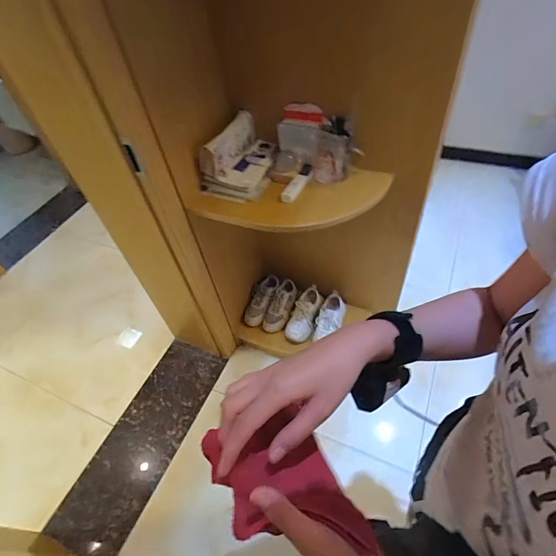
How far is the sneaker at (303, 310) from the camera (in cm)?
141.7
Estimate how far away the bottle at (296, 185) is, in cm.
95.8
